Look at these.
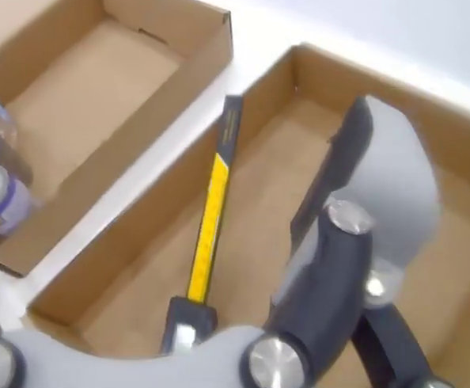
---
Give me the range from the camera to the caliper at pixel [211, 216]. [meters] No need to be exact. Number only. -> 0.30
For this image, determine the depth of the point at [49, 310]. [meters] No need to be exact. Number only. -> 0.28
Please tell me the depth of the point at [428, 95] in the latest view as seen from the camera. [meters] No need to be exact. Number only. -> 0.31
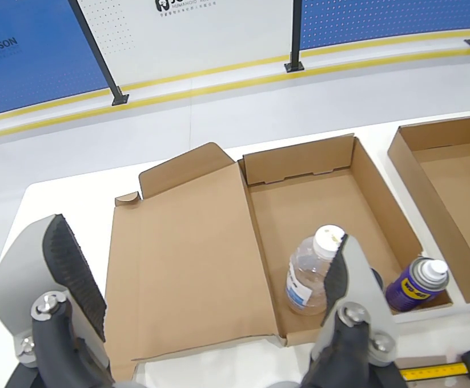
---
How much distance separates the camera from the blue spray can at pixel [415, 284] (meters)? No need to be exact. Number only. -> 0.32
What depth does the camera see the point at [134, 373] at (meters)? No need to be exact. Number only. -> 0.36
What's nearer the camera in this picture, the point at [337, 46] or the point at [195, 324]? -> point at [195, 324]
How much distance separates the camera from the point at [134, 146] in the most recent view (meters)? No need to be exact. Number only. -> 1.97
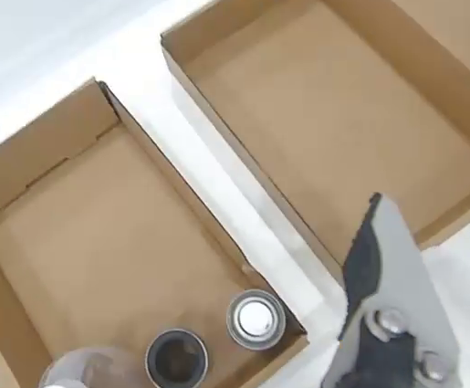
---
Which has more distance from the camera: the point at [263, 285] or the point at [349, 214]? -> point at [349, 214]
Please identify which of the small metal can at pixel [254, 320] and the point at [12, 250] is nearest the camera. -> small metal can at pixel [254, 320]
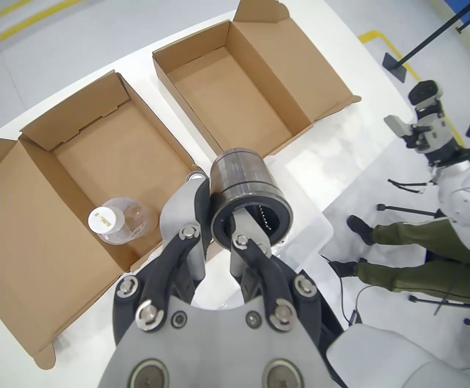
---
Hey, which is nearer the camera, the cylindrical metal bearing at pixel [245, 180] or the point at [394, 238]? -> cylindrical metal bearing at pixel [245, 180]
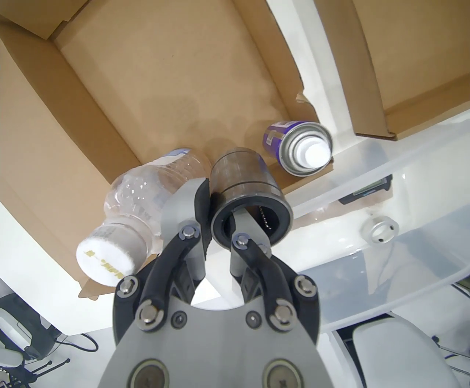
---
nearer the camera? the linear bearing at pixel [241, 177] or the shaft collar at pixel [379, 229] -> linear bearing
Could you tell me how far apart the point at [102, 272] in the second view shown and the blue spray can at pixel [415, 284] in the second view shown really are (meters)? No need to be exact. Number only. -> 0.48
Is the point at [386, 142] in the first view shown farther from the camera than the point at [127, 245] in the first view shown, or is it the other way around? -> point at [127, 245] in the first view shown
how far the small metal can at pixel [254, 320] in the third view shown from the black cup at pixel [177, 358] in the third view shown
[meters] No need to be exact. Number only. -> 0.08
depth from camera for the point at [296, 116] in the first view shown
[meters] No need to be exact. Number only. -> 0.38
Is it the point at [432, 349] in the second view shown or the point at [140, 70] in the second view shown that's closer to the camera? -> point at [432, 349] in the second view shown
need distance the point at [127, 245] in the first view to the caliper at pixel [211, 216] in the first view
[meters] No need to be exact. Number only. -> 0.07
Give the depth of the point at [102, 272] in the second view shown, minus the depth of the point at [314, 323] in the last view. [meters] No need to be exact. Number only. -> 0.40
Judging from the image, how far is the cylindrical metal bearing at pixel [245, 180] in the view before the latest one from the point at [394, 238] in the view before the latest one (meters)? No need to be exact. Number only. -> 1.39
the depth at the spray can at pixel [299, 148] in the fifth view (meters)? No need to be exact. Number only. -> 0.13
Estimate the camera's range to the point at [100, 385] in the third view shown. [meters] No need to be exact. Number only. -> 0.27
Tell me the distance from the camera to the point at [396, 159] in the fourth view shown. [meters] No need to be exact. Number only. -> 1.48
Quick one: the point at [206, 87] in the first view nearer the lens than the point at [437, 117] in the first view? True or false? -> False
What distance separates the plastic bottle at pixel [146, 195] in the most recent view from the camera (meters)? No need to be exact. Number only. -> 0.11
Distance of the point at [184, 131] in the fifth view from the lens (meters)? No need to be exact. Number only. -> 0.23
